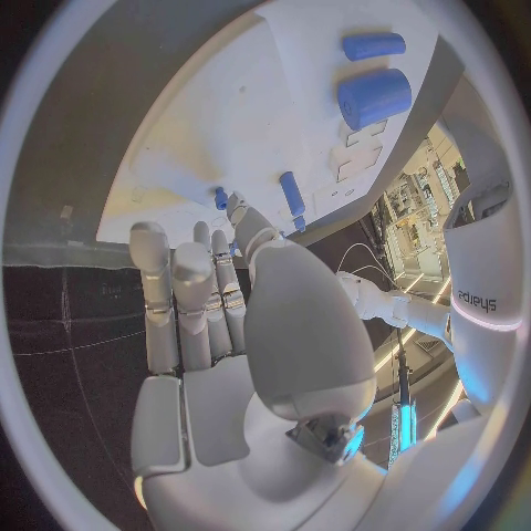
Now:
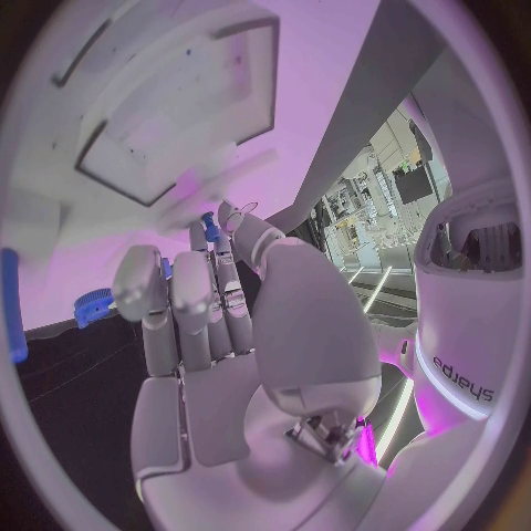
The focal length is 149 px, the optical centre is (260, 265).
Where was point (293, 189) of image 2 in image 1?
[369, 184]
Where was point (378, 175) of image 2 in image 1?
[439, 170]
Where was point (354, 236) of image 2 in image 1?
[415, 237]
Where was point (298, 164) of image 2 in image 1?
[374, 171]
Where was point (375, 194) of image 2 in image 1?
[436, 191]
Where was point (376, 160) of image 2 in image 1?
[435, 155]
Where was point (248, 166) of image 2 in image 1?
[357, 173]
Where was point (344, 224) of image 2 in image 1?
[405, 223]
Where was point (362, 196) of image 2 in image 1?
[423, 193]
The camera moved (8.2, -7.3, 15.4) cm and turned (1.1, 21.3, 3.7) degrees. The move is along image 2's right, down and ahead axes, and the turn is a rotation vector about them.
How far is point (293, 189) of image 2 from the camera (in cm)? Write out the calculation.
Same point in image 1: (369, 184)
Lens distortion: too large to triangulate
Estimated depth ≈ 20.3 cm
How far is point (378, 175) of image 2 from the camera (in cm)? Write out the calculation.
Same point in image 1: (439, 170)
Lens distortion: too large to triangulate
Estimated depth ≈ 202.2 cm
